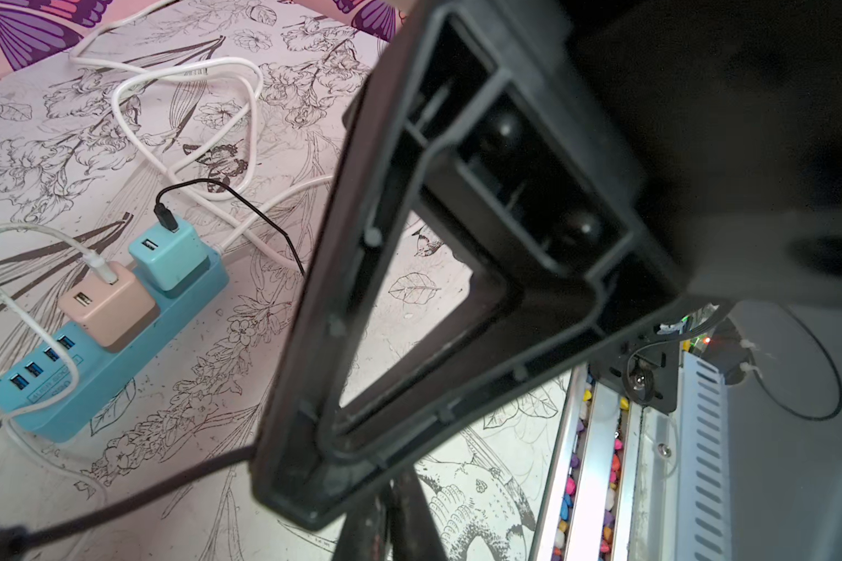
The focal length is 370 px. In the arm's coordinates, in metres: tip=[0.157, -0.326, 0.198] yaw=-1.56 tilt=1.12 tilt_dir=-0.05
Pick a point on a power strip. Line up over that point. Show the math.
Power strip: at (110, 383)
Spot straight below the gripper: (392, 480)
Gap right in the image ≈ -0.181 m
Gap up in the image ≈ 0.083 m
Image right, in the arm's axes = (cos(yaw), sin(yaw)) = (cos(-1.56), sin(-1.56)) = (0.011, -1.000)
Image up, in the arm's axes = (-sin(yaw), cos(yaw)) = (1.000, 0.011)
Move = gap right × image right + gap up × image up = -0.181 × (0.011, -1.000) + 0.083 × (1.000, 0.011) = (0.081, 0.182) m
New position = tip + move = (0.157, -0.326) + (0.081, 0.182) = (0.238, -0.144) m
Length of the move = √(0.081² + 0.182²) = 0.199 m
Lined up before the move (within 0.02 m)? 0.199 ≥ 0.02, so no
